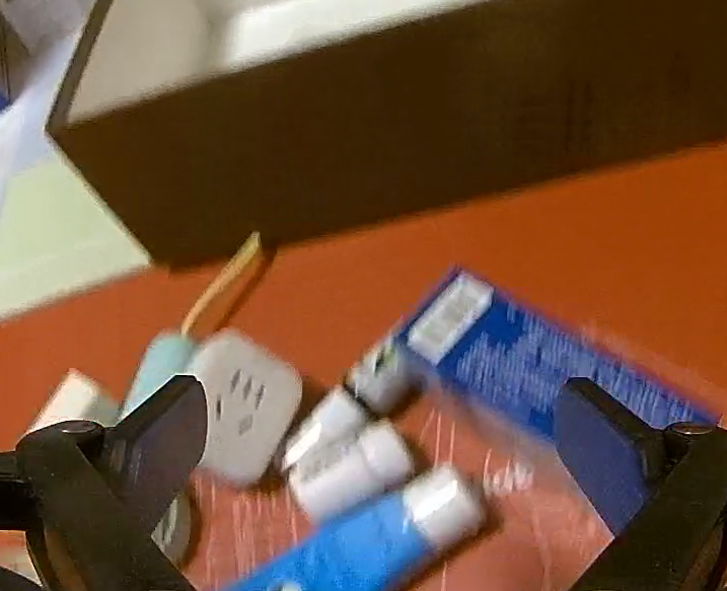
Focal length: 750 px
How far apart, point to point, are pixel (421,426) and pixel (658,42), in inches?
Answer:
Roughly 8 inches.
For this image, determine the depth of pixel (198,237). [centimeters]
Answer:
Roughly 40 centimeters.
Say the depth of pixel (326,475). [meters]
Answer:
Roughly 0.30 meters.
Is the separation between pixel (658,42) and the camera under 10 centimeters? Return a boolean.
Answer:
False
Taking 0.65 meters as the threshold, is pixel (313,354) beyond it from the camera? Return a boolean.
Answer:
False
